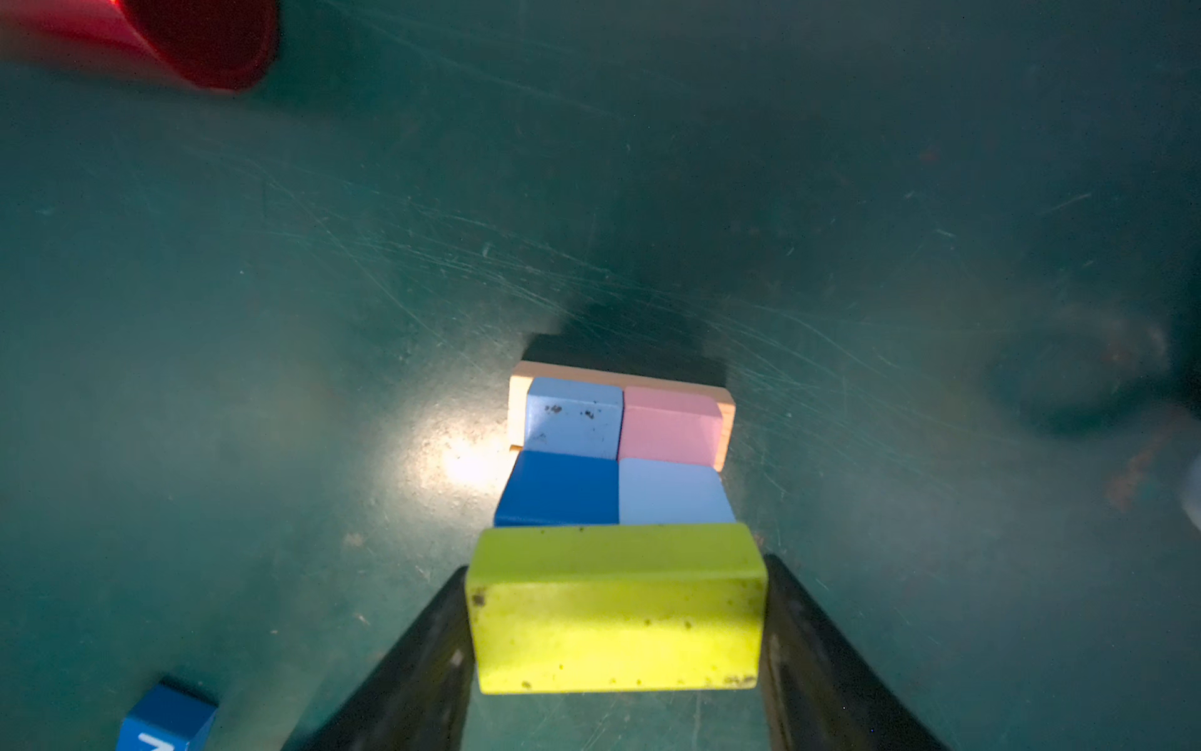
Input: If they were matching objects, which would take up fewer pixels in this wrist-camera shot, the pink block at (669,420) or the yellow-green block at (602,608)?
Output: The pink block.
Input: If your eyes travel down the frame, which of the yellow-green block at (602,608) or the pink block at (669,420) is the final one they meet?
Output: The yellow-green block.
